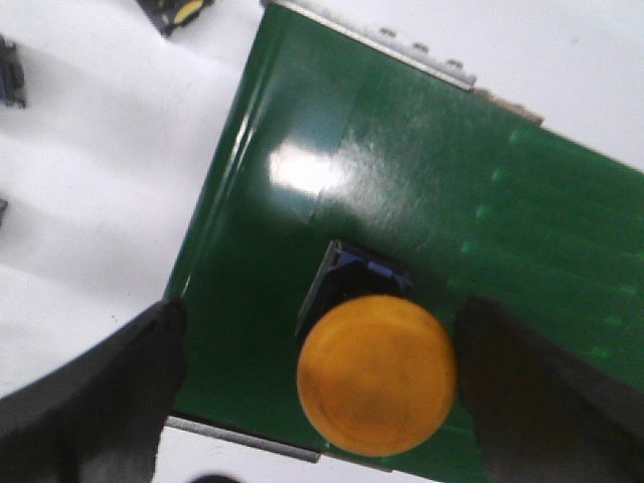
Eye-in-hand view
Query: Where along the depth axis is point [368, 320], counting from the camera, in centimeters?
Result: Somewhere near 11.9 cm.
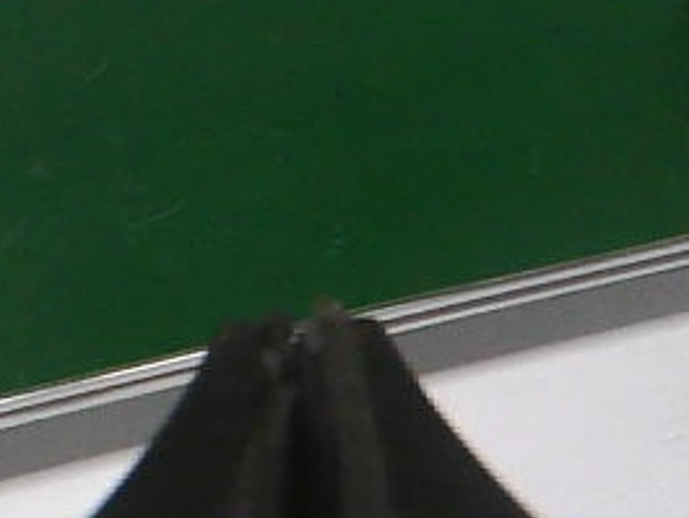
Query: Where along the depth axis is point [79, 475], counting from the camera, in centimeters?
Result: Somewhere near 36.5 cm.
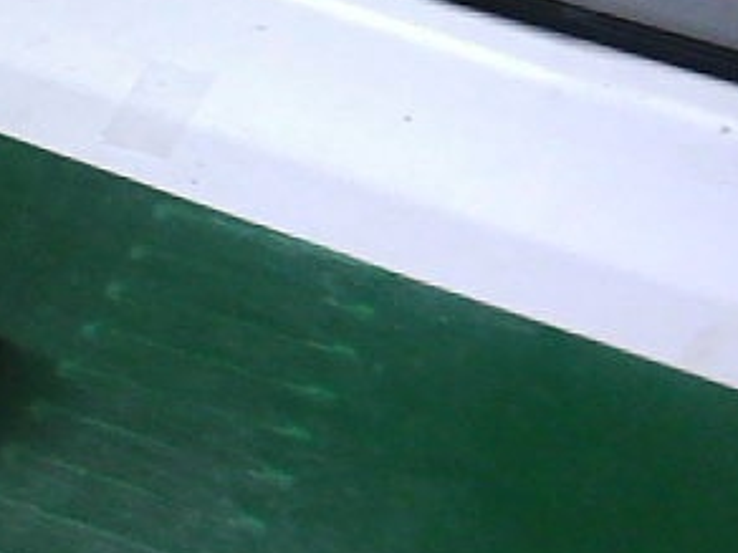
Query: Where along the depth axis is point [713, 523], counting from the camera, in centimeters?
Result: Somewhere near 32.0 cm.
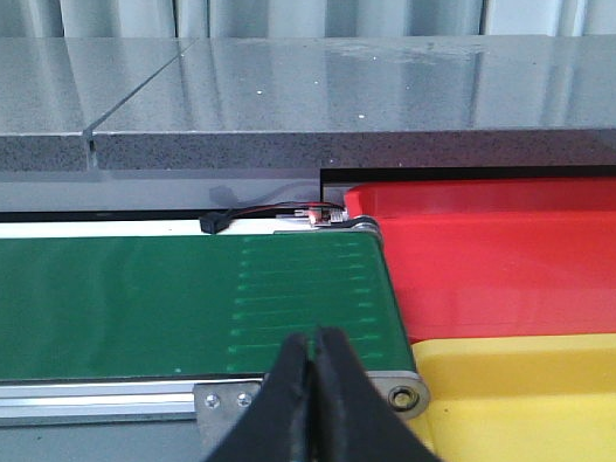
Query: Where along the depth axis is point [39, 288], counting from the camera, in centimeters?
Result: Somewhere near 35.5 cm.
